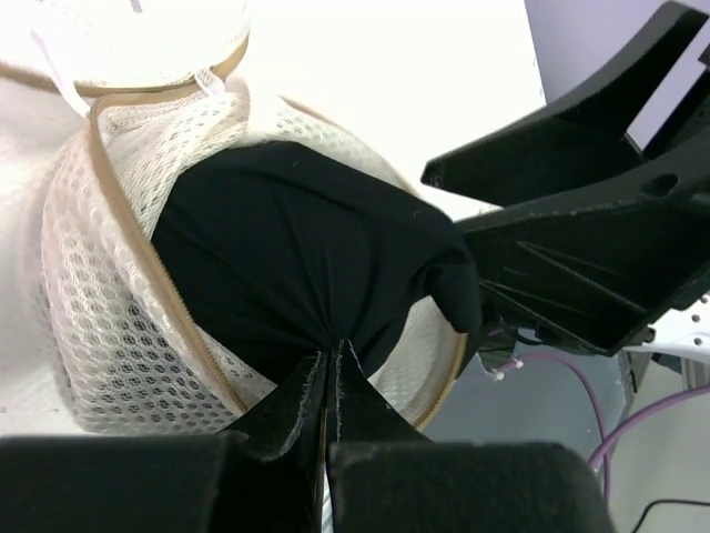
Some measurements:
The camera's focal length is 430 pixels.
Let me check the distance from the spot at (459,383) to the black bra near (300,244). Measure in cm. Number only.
35.6
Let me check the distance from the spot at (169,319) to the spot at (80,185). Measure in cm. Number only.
5.0
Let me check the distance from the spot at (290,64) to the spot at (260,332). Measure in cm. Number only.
22.5
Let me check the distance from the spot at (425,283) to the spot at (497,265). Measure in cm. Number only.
2.9
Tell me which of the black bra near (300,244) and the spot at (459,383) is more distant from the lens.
spot at (459,383)
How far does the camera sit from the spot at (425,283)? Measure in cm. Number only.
15.7
